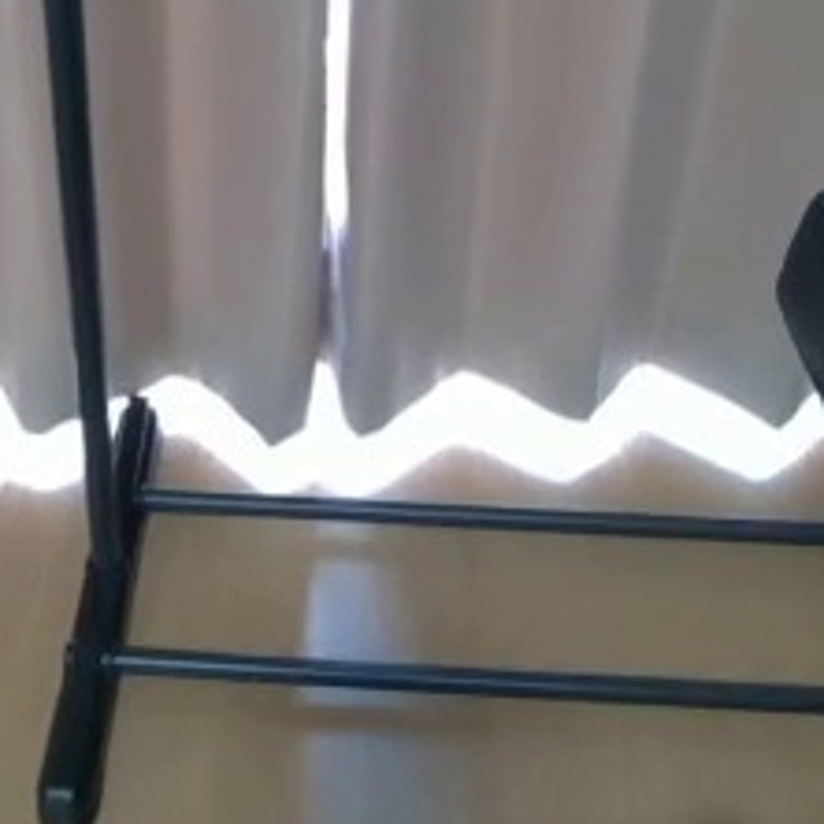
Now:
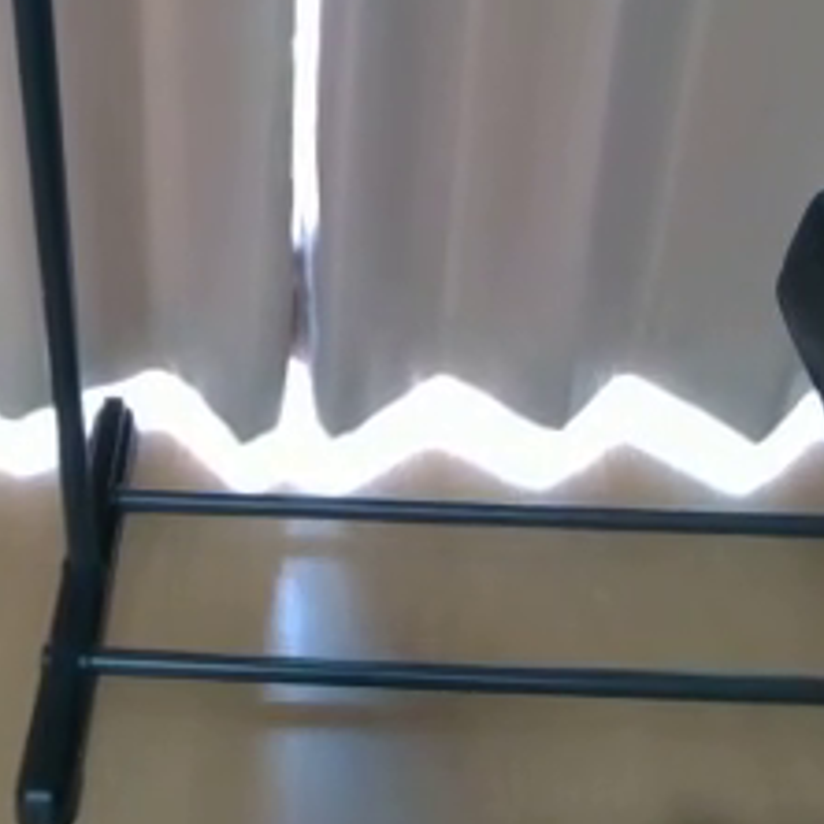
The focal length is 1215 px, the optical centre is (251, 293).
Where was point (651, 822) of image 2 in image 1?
out of view
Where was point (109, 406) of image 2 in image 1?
[133, 405]
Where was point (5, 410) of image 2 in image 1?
[30, 424]
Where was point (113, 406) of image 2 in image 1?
[137, 406]
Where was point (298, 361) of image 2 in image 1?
[325, 361]
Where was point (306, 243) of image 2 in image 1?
[333, 242]
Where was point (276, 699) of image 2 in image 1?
[300, 701]
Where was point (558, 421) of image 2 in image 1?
[582, 413]
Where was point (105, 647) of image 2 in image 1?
[128, 646]
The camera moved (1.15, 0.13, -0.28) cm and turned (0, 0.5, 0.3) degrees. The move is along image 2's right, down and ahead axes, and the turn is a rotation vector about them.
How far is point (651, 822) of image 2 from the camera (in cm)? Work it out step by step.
In image 1: out of view, so can't triangulate
Estimated depth ≈ 81.1 cm
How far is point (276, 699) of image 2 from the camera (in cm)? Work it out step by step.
In image 1: (300, 701)
Lens distortion: small
With the camera's turn undone = (300, 701) rotated by (0, -0.5, -0.3) degrees = (292, 701)
Shift in x = 292 - 276 = 16 px
Pixels from centre = 292 - 251 = 41 px
Depth = (focal length * move right - pixels from centre * move ahead) / shift = (1215 * 1.15 - 41 * (-0.28)) / 16 = (1397.25 - (-11.48)) / 16 = 1408.73 / 16 = 88.0 cm
